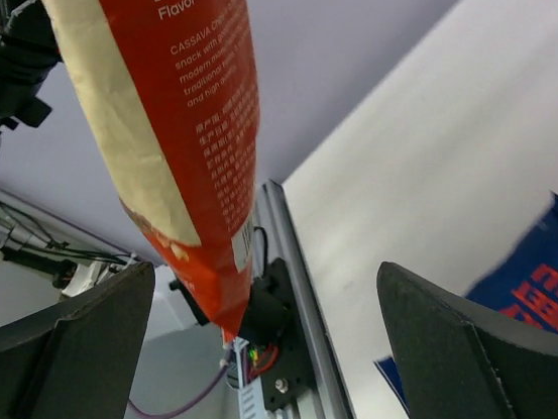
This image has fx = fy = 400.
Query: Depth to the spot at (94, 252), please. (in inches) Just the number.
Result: 29
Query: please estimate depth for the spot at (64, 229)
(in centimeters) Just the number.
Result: 69
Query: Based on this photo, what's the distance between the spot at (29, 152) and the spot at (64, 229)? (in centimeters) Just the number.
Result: 15
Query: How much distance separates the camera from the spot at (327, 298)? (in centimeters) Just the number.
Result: 45
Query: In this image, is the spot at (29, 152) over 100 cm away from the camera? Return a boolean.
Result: False
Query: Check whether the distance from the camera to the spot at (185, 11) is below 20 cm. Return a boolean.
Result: True
